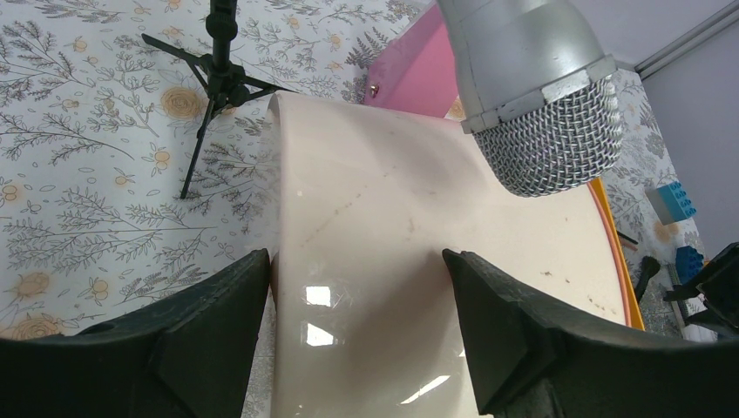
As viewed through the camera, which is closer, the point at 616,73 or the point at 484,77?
the point at 484,77

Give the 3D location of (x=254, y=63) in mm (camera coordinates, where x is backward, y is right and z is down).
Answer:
(-442, -138, -178)

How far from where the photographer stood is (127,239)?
0.33 metres

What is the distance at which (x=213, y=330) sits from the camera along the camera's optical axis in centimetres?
8.3

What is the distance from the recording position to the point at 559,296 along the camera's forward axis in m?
0.17

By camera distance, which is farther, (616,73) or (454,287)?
(616,73)

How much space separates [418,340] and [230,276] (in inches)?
2.82

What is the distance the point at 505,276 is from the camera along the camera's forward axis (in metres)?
0.11

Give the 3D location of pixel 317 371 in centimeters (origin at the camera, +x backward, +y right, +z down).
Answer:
(-12.2, -1.7, 5.2)

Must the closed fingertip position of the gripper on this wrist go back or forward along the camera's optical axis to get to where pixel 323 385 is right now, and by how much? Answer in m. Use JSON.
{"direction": "back", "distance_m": 0.027}

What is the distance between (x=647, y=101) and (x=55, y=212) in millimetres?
1058

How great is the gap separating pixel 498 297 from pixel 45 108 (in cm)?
43.0

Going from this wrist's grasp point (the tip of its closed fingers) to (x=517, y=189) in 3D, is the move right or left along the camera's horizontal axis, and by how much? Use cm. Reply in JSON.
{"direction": "right", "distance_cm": 5.3}

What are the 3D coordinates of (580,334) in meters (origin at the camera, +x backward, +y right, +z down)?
(-0.067, 0.038, 0.022)

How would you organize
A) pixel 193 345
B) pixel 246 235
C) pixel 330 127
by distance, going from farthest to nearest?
pixel 246 235, pixel 330 127, pixel 193 345

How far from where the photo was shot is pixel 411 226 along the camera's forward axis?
149 mm

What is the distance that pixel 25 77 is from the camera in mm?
344

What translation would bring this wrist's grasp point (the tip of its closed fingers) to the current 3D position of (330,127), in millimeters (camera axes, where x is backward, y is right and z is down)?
(-11, -15, -55)

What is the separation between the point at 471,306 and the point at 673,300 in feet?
1.99

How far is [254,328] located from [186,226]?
27.9cm

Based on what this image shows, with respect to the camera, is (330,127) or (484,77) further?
(330,127)

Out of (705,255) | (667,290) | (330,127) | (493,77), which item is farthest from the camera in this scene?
(705,255)

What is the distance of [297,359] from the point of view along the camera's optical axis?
0.392ft

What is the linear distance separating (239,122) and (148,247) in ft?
0.53

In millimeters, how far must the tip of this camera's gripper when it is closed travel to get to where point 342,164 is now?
39

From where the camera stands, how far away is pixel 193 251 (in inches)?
13.75

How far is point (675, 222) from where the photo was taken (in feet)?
2.17
